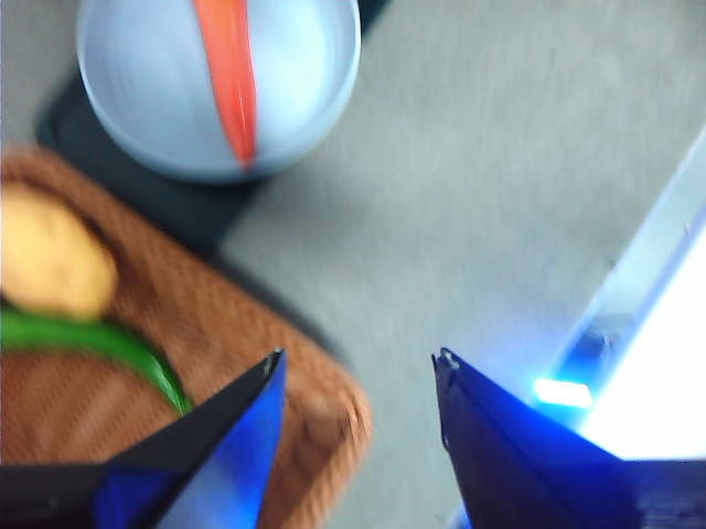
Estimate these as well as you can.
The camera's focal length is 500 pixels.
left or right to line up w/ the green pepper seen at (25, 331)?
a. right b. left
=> b
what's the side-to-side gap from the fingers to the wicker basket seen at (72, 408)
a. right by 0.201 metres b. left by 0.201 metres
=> b
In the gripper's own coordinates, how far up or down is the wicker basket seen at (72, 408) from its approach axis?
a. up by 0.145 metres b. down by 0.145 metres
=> b
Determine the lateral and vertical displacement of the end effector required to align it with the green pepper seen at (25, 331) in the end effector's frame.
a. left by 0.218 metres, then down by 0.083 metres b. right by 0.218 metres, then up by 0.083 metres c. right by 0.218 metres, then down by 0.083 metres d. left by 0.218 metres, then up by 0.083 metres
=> a
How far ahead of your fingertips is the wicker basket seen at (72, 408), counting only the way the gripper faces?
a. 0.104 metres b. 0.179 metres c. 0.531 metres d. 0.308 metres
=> b
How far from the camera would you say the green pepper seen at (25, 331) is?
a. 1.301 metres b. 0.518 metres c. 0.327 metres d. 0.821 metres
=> c
